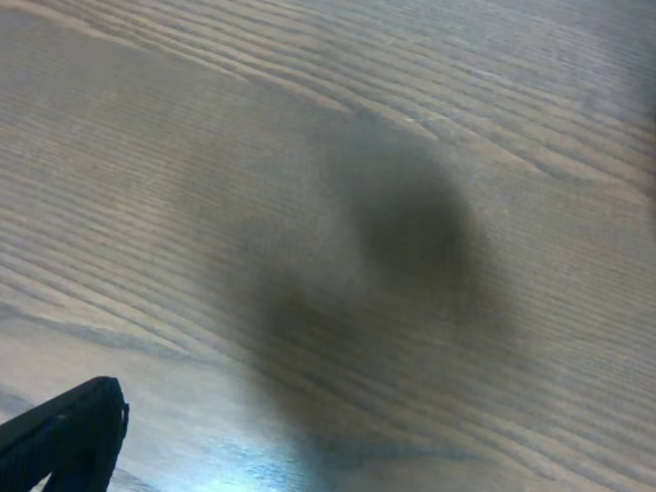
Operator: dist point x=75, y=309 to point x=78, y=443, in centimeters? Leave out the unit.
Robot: 18.8
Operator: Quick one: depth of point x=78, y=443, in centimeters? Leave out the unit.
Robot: 8.3
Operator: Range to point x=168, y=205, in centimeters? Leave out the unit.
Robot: 27.1
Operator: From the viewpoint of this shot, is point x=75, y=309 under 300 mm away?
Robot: yes
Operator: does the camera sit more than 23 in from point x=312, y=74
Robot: no
